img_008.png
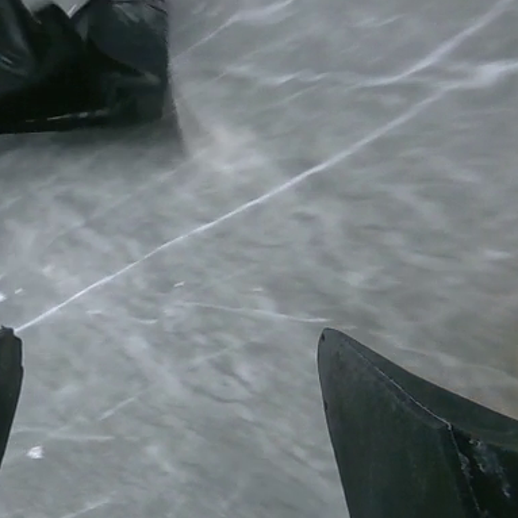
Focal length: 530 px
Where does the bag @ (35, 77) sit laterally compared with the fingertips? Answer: 81 mm left
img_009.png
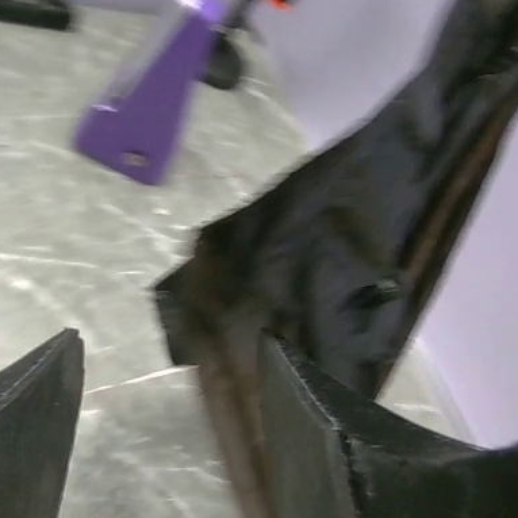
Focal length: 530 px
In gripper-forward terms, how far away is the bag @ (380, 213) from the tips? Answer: 38 mm
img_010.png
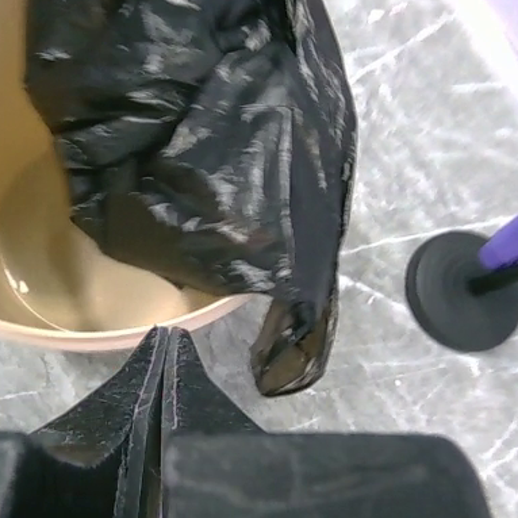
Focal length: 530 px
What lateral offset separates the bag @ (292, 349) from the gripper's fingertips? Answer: 51 mm right
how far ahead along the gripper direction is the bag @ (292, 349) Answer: 43 mm
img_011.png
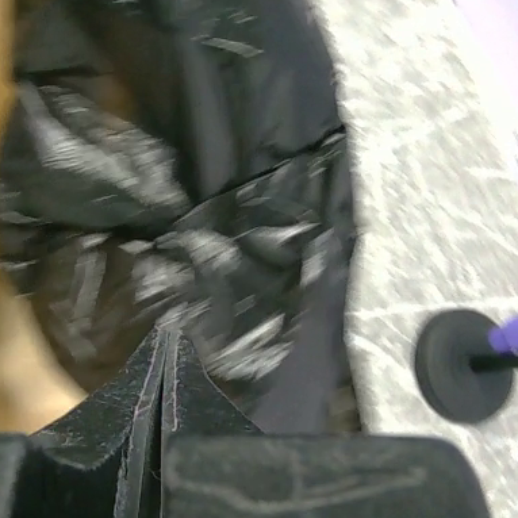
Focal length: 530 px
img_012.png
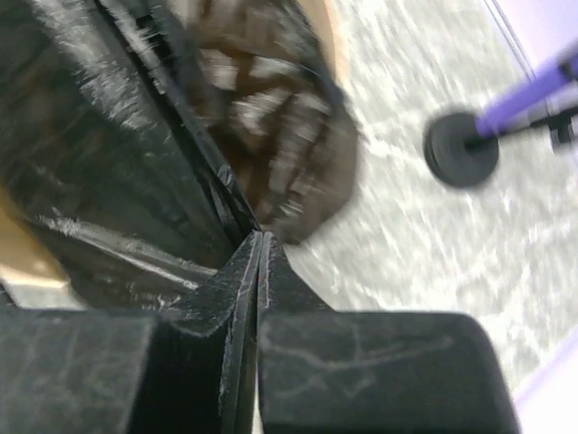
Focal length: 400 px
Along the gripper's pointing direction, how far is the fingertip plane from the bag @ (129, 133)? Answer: 49 mm
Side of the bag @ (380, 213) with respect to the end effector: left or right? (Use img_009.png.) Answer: Right
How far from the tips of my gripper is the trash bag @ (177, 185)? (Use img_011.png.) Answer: 58 mm
